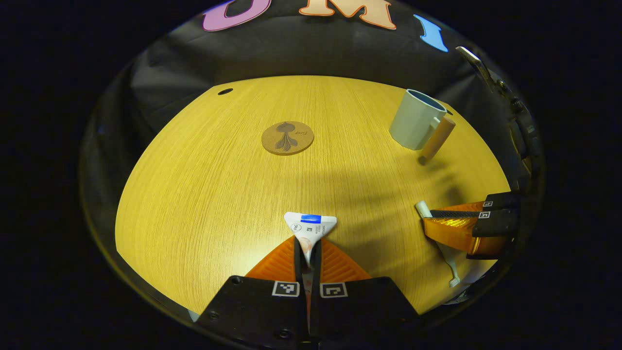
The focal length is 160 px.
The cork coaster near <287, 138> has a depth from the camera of 9.1 in.
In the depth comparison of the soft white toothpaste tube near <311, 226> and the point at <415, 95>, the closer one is the soft white toothpaste tube near <311, 226>.
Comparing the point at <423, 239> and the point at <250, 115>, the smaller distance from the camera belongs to the point at <423, 239>.
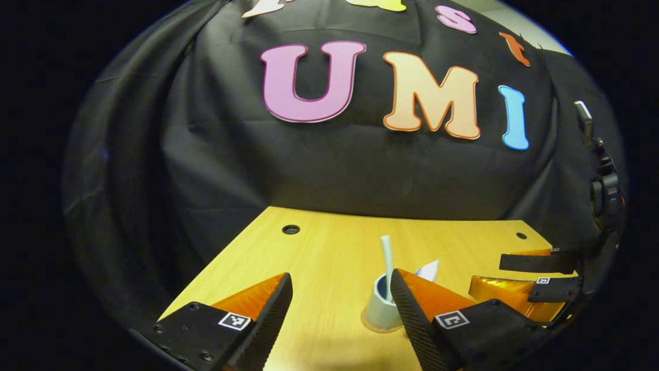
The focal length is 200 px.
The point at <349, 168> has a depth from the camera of 23.0 in.
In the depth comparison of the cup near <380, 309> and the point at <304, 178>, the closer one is the cup near <380, 309>.
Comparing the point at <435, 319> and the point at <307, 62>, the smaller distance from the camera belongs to the point at <435, 319>.
